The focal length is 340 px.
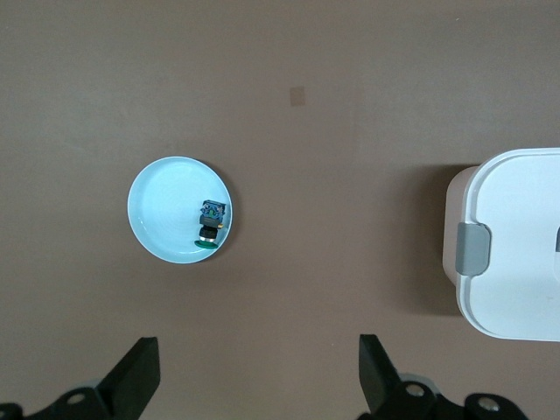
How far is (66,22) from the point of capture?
0.569m

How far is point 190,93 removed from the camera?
1.854 feet

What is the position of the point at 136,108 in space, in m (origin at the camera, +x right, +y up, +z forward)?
(-0.250, 0.180, 0.578)

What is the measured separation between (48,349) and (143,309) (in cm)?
22.5

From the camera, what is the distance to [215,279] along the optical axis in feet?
1.999

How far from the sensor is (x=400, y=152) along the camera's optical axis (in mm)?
546

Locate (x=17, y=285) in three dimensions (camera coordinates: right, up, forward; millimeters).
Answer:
(-514, -139, 652)

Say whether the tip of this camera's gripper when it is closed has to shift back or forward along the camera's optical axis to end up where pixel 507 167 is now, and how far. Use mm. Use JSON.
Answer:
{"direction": "forward", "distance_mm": 229}

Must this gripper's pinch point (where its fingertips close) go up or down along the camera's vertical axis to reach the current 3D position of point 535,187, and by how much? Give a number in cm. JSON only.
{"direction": "up", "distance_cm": 9.3}

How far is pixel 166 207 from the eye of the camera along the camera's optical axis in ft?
1.958

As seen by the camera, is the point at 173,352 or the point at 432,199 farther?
the point at 173,352

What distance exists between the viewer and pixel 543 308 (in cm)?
41.6

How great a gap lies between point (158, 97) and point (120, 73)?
0.259 feet

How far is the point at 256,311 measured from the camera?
611 mm

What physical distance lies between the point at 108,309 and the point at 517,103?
30.95 inches

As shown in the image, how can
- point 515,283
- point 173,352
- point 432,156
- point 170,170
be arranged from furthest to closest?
point 173,352 → point 170,170 → point 432,156 → point 515,283

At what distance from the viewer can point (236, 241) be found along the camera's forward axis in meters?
0.595

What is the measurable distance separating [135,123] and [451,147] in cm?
52.7

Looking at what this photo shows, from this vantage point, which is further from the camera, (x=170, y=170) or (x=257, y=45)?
(x=170, y=170)

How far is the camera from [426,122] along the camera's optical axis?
0.535m

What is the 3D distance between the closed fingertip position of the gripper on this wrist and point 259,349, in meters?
0.495

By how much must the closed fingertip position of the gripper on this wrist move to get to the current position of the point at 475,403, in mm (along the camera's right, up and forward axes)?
(65, 9, -69)

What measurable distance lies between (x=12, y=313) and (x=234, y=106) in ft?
1.955

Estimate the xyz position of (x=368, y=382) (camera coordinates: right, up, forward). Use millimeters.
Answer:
(33, -65, 130)

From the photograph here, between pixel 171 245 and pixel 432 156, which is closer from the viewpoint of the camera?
pixel 432 156

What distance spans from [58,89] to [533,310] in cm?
79.8

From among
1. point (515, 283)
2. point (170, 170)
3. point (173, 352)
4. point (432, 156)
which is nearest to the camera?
point (515, 283)
